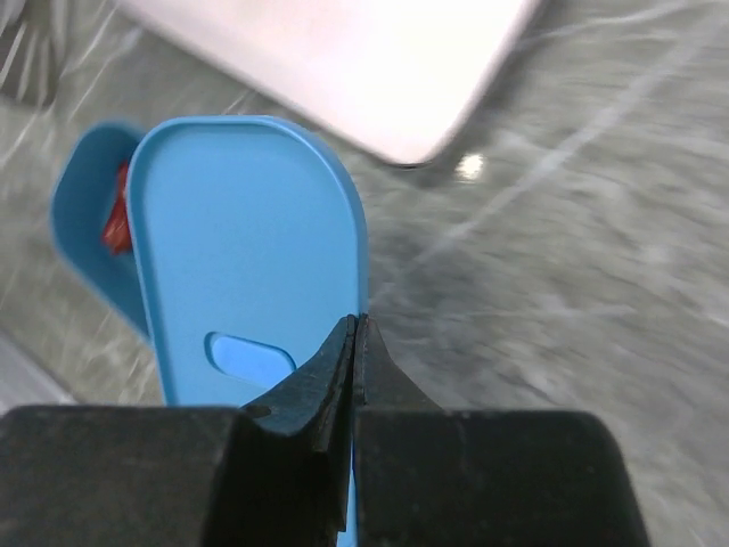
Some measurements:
I'd like the distance from the camera to the blue lid near (245, 252). (in m) Use a full sentence. The blue lid near (245, 252) has a depth from the camera of 0.165 m.
0.16 m: is the spot at (149, 78) farther than that from the camera? (yes/no) yes
Farther one, the spot at (669, 71) or the spot at (340, 268)? Use a full sentence. Measured from the camera, the farther of the spot at (669, 71) and the spot at (340, 268) is the spot at (669, 71).
Depth estimate for the spot at (644, 286), please. (in m) Use a full sentence. The distance from the camera to the spot at (644, 286) is 0.222 m.
Guess how far the spot at (417, 381) is from the lens. (in m) Use a full sentence. The distance from the camera to the spot at (417, 381) is 0.262 m.
Judging from the image, how far is the spot at (417, 381) from the blue lid near (245, 252), in m? Use a full sentence. The actual distance between the spot at (417, 381) and the blue lid near (245, 252) is close to 0.141 m.
Estimate the camera's range to the spot at (435, 58). (in m) Use a full sentence. The distance between the lens and the spot at (435, 58) is 0.231 m.
What's the depth to the spot at (640, 26), in m? Use a full sentence. The scene depth at the spot at (640, 26) is 0.217 m.
